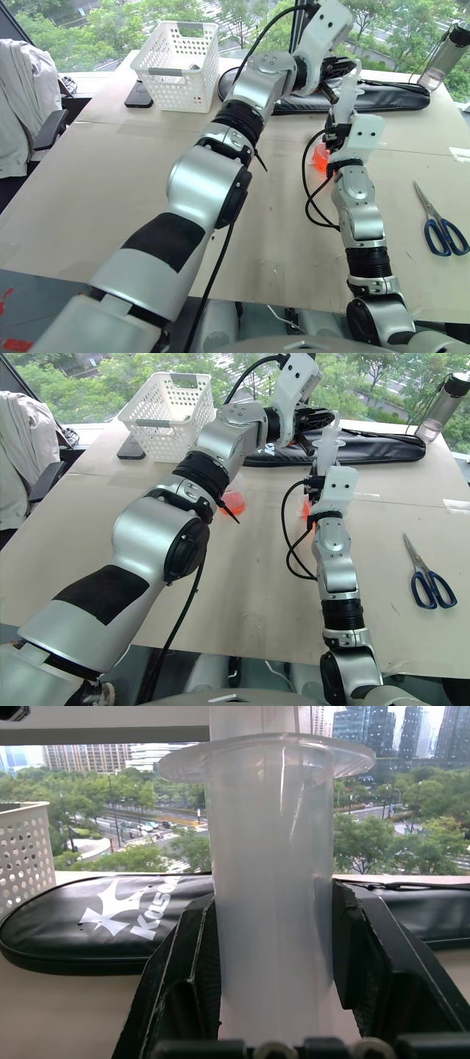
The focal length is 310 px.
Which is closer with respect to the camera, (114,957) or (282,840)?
(282,840)

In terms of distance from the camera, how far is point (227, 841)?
0.270ft

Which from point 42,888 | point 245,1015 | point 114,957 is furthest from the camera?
point 42,888

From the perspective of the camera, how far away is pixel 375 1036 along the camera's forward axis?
0.215ft

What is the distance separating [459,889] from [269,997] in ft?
1.26

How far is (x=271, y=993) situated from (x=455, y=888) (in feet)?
1.24

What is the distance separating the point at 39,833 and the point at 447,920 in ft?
1.51

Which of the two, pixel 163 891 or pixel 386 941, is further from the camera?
pixel 163 891

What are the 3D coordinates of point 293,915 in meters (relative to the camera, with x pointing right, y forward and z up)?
(0.015, 0.082, -0.009)

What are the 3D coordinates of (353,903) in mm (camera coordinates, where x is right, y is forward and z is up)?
(29, 77, -5)

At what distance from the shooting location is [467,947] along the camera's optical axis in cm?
31.0

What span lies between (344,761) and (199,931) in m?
0.06

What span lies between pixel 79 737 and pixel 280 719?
0.56 meters

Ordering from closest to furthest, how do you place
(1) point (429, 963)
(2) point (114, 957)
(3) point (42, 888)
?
(1) point (429, 963) → (2) point (114, 957) → (3) point (42, 888)

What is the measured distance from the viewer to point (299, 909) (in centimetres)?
8.2

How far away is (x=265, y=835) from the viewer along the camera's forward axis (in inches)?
3.10

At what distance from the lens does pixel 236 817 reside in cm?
8.0

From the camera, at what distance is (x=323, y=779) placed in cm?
7.9

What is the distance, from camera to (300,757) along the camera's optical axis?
0.08m

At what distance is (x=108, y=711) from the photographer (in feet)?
1.69

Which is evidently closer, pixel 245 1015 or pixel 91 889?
pixel 245 1015

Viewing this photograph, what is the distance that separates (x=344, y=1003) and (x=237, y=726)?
7.7 cm

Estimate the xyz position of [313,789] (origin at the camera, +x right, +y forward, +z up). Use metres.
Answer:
(0.019, 0.078, 0.023)
